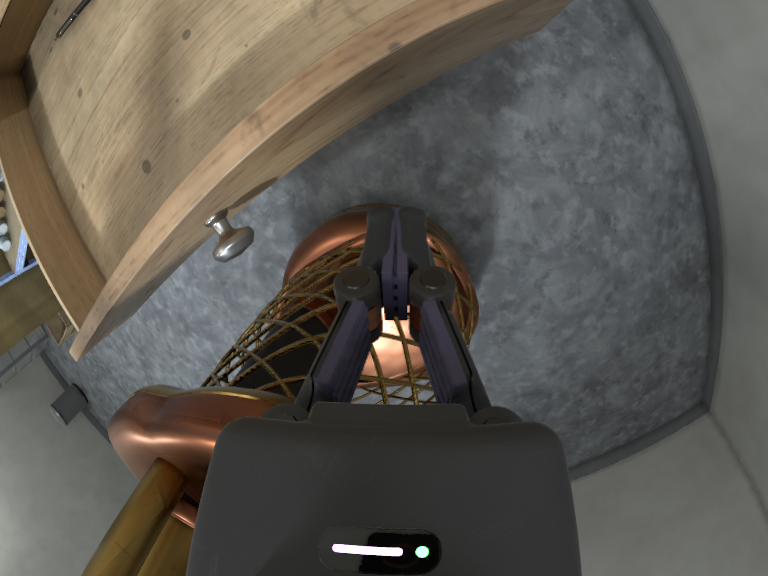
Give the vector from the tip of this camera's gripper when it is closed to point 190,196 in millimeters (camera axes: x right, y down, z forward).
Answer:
(-102, -29, 4)

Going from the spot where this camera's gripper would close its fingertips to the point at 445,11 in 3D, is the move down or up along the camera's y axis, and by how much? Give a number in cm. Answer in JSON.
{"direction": "up", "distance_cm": 8.8}

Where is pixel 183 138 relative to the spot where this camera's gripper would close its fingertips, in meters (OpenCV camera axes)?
(-0.177, -0.111, 0.086)

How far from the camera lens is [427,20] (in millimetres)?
93

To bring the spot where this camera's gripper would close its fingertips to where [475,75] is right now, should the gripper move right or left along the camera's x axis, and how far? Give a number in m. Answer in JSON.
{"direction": "right", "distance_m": 0.243}

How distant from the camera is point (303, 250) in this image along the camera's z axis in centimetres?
82.6

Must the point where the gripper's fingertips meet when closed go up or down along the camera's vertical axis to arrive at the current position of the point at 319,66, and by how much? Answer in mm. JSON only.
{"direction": "up", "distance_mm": 71}

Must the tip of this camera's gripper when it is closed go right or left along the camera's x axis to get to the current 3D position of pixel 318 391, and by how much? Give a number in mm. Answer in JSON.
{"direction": "left", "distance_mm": 22}

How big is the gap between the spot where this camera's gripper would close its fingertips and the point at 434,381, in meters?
0.06

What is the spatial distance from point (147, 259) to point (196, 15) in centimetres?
21.0

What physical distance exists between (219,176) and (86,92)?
1.016 ft

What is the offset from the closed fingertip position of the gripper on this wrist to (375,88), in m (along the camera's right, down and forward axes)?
(-0.010, -0.084, 0.007)

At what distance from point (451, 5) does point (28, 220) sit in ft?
1.54

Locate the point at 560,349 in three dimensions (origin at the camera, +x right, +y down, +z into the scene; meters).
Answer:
(0.647, 0.225, 1.058)

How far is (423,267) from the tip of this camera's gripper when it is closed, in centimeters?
3.2

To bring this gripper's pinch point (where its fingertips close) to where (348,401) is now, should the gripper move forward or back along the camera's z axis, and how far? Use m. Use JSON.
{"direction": "back", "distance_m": 0.042}

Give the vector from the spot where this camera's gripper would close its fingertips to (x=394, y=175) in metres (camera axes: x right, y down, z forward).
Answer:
(0.025, -0.304, 0.755)

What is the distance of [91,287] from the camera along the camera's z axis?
11.18 inches

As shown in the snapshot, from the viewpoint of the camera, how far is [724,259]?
70.4 cm

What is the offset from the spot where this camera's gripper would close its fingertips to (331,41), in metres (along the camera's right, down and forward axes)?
(-0.042, -0.154, 0.043)
